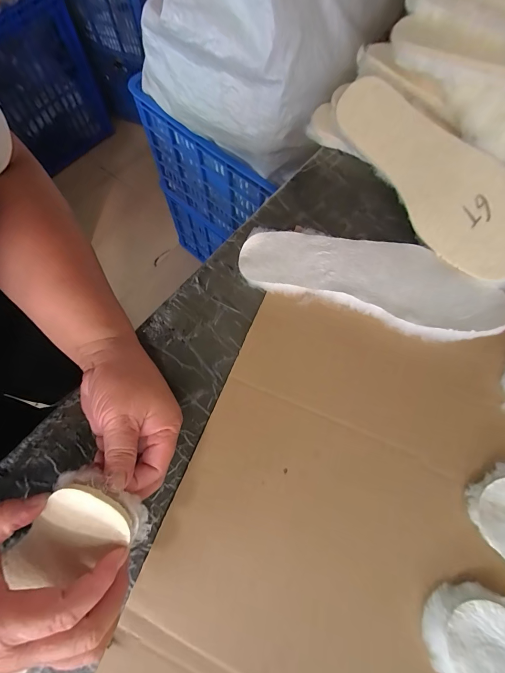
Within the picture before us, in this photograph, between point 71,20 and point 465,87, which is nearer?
point 465,87

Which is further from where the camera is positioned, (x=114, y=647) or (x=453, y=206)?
(x=453, y=206)

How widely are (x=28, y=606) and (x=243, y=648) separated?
17.1 cm

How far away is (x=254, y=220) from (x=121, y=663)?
0.437 meters

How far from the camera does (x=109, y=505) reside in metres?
0.212

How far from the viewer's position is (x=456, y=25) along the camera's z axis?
0.330 metres

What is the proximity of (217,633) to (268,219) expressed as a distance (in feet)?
1.340

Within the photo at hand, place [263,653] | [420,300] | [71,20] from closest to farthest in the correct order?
[263,653] < [420,300] < [71,20]

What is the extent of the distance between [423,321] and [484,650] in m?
0.260

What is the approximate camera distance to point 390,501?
288 mm

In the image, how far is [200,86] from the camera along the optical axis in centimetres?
57.5

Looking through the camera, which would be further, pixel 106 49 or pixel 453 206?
pixel 106 49

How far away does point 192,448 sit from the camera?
0.313 m

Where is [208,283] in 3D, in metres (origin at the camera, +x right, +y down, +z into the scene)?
(-0.051, -0.061, 0.368)

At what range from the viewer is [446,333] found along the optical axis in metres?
0.320

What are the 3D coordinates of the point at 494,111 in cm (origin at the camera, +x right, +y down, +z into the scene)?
(25.9, -24.1, 34.1)

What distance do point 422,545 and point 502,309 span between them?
0.234 meters

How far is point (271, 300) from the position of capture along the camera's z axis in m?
0.352

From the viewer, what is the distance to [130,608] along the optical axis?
0.268 meters

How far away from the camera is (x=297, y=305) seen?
1.129 ft

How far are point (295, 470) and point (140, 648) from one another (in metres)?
0.185

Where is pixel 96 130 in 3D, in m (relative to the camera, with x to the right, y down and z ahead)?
(-0.713, -0.939, 1.449)

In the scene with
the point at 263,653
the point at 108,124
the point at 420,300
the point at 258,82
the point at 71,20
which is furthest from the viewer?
the point at 108,124
